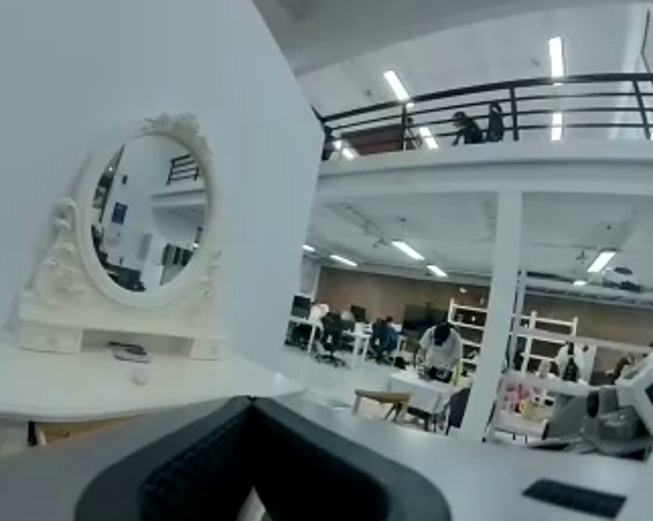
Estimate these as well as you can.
what depth is the spot at pixel (422, 161) at
Give it in m.

3.35 m

Which one is more distant from the lens: the spot at pixel (337, 179) or the spot at pixel (53, 325)?

The spot at pixel (337, 179)

The spot at pixel (487, 376) vs the spot at pixel (351, 286): is the first one farther from the camera? Answer yes or no.

No

